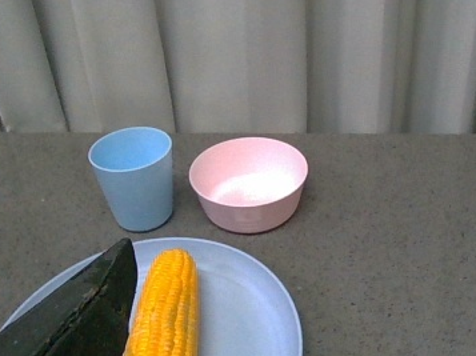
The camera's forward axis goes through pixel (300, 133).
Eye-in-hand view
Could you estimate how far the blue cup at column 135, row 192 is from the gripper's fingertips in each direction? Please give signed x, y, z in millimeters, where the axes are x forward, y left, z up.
(393, 161, -33)
